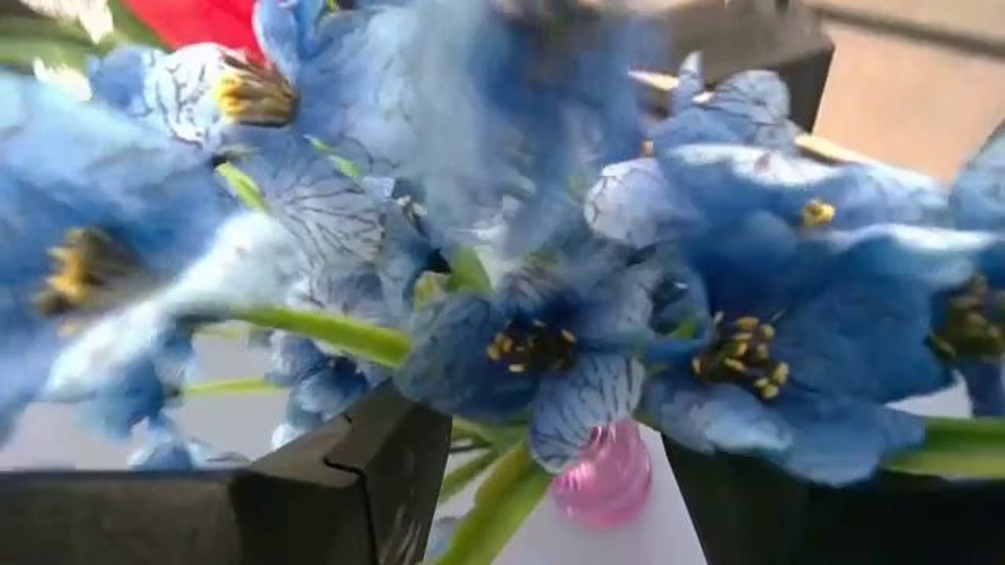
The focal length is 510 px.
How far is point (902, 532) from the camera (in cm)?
4.7
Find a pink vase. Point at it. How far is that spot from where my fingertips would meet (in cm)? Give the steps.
Where the fingertips would meet: pixel (560, 370), depth ≈ 10.9 cm
Pink vase: pixel (602, 488), depth ≈ 29.8 cm
Forward = object depth − fingertip depth = 29.8 − 10.9 = 18.9 cm
Right of the fingertips ≈ 4.3 cm
Down from the fingertips ≈ 10.2 cm
Total distance = √(forward² + right² + down²) = √(18.9² + 4.3² + 10.2²) = 21.9 cm
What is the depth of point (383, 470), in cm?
6.5
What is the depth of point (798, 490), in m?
0.061
